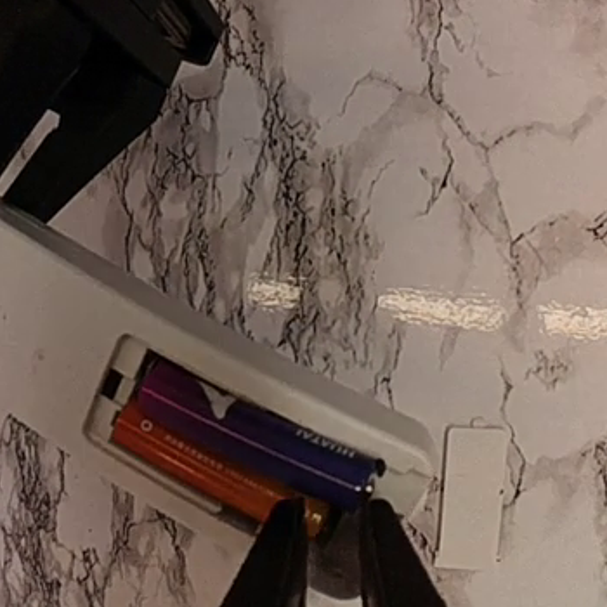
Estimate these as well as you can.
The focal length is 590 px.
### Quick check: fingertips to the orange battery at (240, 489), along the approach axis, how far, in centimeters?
0.6 centimeters.

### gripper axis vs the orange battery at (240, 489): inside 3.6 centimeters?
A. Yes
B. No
A.

